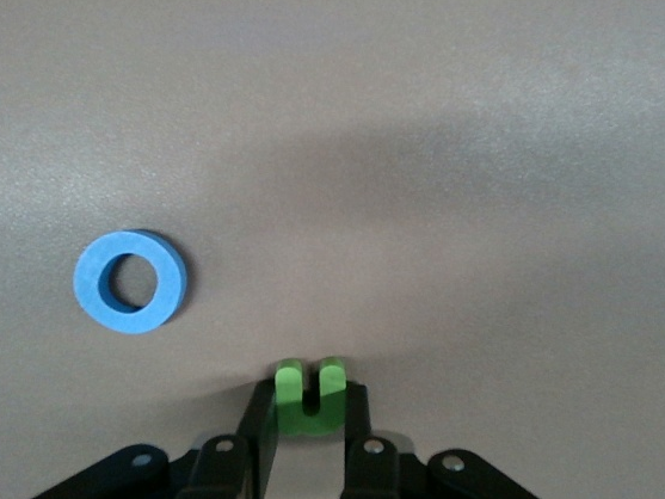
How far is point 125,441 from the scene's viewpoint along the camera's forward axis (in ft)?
0.506

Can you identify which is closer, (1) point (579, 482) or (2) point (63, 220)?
(2) point (63, 220)

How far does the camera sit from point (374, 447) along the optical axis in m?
0.117

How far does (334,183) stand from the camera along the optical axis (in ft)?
0.478

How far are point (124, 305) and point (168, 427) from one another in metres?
0.044

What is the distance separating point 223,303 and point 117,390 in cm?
4.6

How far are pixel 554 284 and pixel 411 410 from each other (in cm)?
6.5

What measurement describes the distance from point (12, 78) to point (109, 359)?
9.0cm

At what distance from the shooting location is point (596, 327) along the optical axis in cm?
15.8

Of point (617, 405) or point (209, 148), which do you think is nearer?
point (209, 148)

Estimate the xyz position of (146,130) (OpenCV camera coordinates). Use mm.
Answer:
(-56, -36, 140)

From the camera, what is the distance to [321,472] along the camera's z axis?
159mm

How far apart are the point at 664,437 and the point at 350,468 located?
0.428 ft

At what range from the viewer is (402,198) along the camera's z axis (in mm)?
148

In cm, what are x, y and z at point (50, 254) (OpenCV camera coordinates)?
(-8.8, 0.2, 14.4)

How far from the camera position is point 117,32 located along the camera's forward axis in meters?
0.136

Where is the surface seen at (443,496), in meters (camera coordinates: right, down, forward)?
(0.025, 0.056, 0.104)

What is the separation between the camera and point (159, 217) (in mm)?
144

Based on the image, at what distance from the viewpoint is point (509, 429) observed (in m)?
0.161

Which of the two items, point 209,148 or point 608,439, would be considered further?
point 608,439

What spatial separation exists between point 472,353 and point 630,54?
0.109 metres
